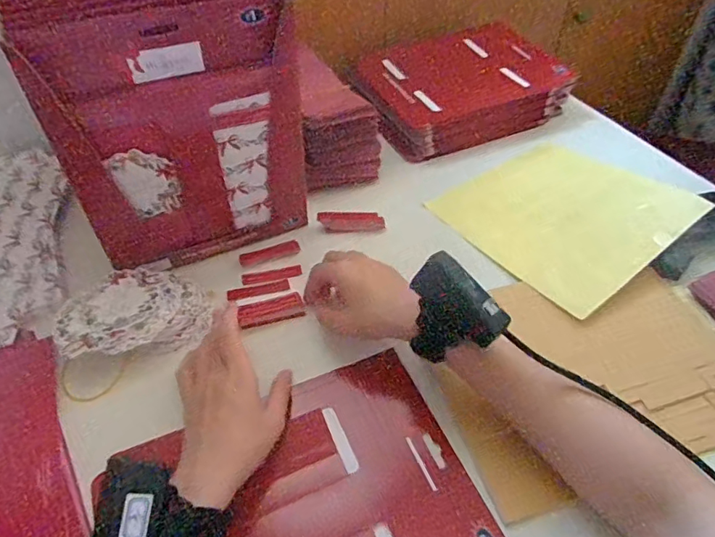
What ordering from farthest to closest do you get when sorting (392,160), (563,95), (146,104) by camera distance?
(563,95)
(392,160)
(146,104)

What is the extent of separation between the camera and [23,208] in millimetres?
548

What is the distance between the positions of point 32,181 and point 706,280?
2.381 ft

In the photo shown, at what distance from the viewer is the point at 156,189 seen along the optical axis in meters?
0.441

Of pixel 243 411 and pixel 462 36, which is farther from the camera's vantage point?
pixel 462 36

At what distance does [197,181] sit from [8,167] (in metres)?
0.303

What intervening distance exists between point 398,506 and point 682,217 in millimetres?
420

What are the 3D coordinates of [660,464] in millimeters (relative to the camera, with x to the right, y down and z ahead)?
(194, 126, 322)

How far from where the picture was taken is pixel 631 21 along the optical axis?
1210mm

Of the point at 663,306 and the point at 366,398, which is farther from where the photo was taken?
the point at 663,306

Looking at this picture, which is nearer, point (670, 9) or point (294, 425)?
point (294, 425)

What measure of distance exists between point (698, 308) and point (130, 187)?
527mm

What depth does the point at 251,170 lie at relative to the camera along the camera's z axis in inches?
18.75

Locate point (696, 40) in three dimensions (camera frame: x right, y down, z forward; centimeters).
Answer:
(78.3, -52.6, 116.1)

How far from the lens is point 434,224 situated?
22.29 inches

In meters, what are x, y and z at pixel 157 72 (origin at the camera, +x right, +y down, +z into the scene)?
(-0.155, -0.152, 0.391)

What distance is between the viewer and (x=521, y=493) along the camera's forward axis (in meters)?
0.355

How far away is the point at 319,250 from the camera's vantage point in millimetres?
532

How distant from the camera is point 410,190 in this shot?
609 millimetres

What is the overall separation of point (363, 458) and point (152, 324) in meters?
0.210

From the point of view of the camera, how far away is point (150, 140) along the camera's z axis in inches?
16.17

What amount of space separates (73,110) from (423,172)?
15.43 inches

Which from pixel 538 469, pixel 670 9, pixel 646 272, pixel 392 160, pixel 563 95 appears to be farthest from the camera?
pixel 670 9
